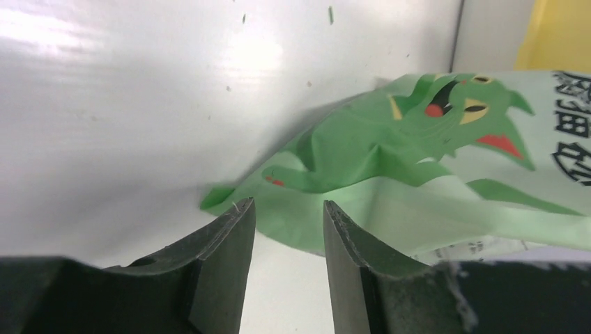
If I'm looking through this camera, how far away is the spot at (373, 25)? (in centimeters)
25.3 centimeters
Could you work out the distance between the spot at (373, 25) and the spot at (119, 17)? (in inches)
7.7 inches
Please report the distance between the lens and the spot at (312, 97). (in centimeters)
22.2 centimeters
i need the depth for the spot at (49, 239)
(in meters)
0.130 meters
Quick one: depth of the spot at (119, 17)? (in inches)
5.1 inches
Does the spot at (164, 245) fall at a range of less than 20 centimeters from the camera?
Yes
